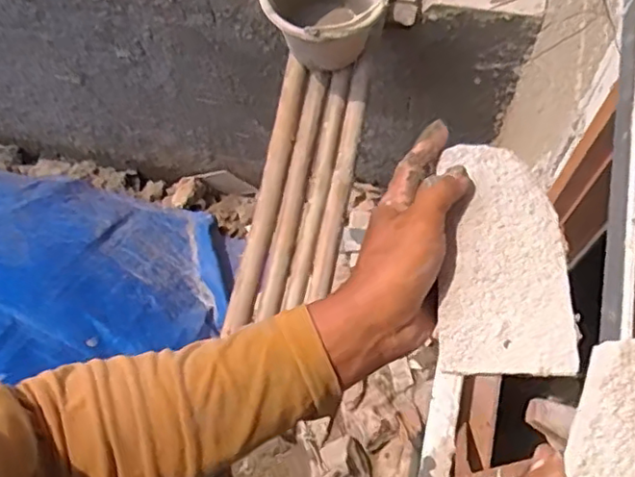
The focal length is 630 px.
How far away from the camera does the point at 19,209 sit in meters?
2.377

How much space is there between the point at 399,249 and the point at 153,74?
1.983 meters

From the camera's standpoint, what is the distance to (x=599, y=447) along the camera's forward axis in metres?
0.274

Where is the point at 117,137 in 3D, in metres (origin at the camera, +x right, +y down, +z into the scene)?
(-0.843, -0.429, 2.648)

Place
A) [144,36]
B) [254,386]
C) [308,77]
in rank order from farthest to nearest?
[144,36] > [308,77] > [254,386]

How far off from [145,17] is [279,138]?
72.6 centimetres

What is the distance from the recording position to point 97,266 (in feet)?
7.621

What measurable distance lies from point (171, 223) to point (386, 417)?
116.9cm

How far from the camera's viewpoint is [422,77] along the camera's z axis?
1757 millimetres

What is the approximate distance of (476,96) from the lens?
1800 millimetres

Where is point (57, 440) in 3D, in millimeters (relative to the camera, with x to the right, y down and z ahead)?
(-140, 109, 338)

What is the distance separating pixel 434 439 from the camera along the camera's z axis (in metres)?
1.536

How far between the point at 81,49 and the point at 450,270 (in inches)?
83.78

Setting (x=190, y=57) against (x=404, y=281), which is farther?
(x=190, y=57)

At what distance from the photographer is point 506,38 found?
5.330 ft

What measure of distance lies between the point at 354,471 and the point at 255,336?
1.797 meters

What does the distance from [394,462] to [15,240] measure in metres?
1.493

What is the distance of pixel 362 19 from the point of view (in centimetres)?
130.4

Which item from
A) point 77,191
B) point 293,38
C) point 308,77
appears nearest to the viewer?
point 293,38

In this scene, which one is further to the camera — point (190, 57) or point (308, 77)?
point (190, 57)

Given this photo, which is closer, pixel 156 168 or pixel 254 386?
pixel 254 386

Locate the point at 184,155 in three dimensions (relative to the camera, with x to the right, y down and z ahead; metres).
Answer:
(-0.568, -0.355, 2.675)

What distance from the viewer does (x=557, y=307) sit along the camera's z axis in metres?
0.356
